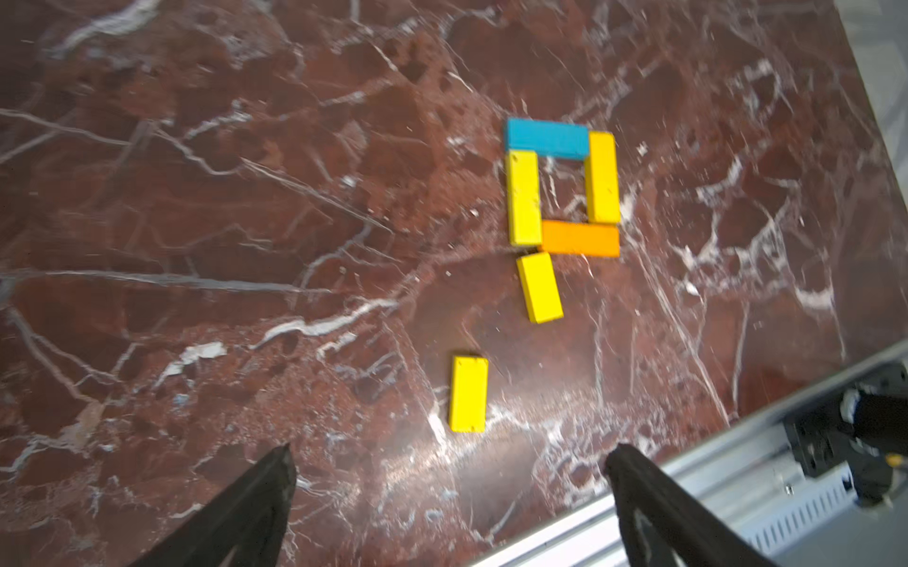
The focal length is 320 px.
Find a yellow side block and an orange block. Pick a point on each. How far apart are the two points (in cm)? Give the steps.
Yellow side block: at (603, 205), depth ≈ 33.5 cm
Orange block: at (565, 237), depth ≈ 32.3 cm
Difference in the image plane ≈ 5.5 cm
Depth difference = 33.5 − 32.3 = 1.2 cm
Total distance = √(difference in the image plane² + depth difference²) = √(5.5² + 1.2²) = 5.6 cm
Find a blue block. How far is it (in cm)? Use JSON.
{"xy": [550, 138], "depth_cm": 33.1}
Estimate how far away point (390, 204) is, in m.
0.304
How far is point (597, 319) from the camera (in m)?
0.336
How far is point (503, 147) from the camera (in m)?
0.335
